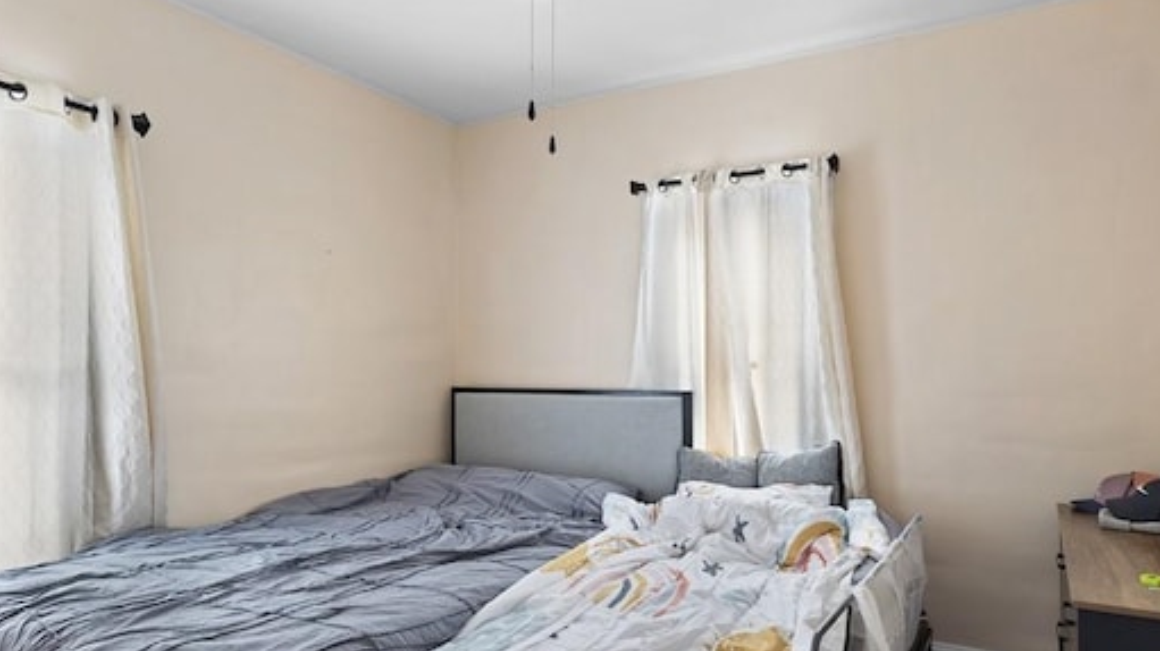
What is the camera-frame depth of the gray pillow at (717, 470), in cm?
307.8
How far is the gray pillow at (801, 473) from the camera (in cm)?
291.6
